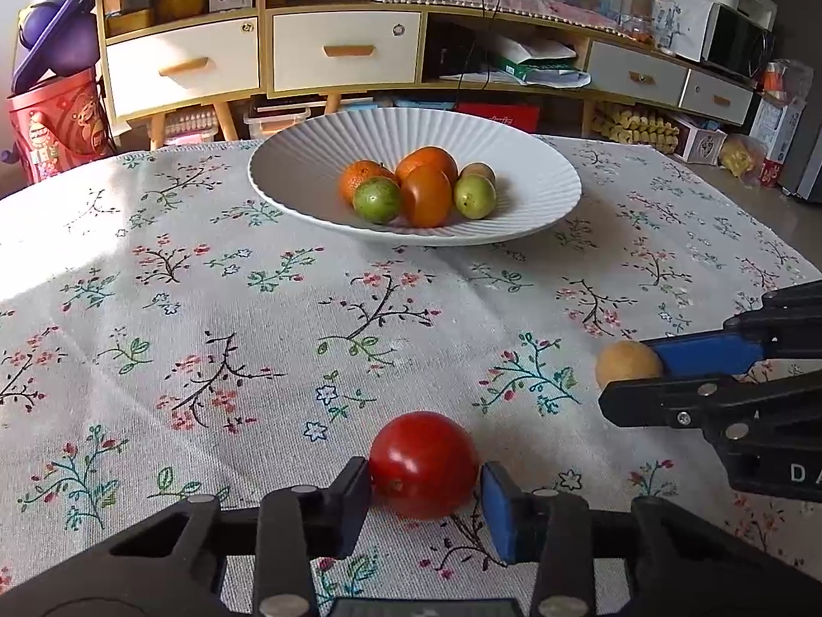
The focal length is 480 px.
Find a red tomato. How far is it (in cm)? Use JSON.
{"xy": [423, 461], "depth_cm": 13.8}
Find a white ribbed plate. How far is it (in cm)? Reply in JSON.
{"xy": [296, 168], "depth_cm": 28.3}
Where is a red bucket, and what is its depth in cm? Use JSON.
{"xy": [59, 125], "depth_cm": 74.8}
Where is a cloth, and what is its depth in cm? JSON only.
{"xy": [145, 337], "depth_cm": 19.9}
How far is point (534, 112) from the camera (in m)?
1.277
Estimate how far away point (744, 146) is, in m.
1.495
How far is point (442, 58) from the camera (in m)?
1.061
